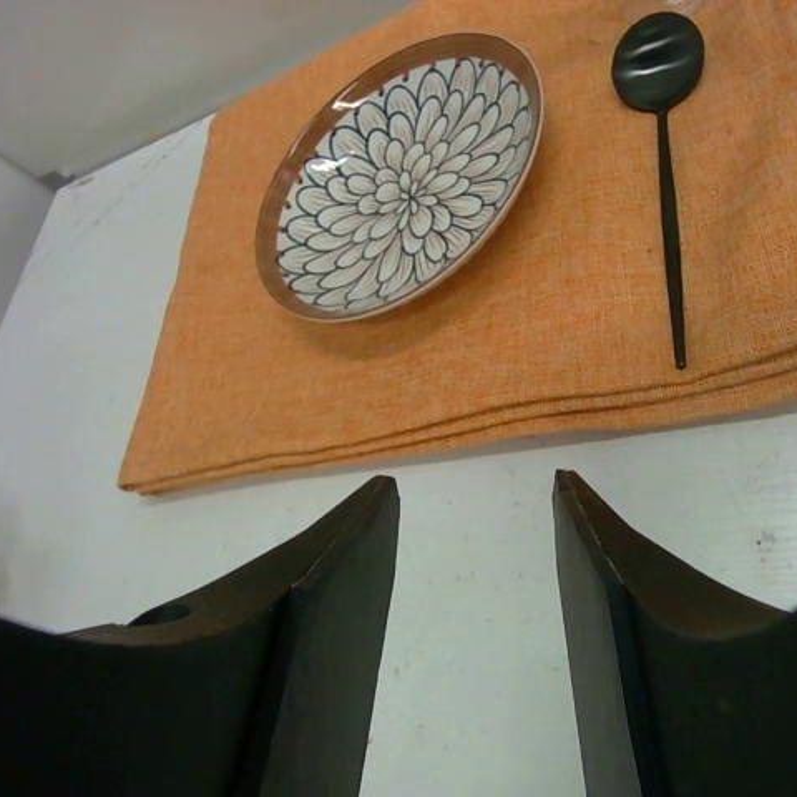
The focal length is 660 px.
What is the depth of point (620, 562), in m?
0.091
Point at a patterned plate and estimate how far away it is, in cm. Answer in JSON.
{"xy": [404, 173], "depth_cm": 42.2}
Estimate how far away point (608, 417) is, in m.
0.292
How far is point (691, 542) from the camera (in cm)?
26.7
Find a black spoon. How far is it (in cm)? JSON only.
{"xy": [658, 58], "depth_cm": 34.0}
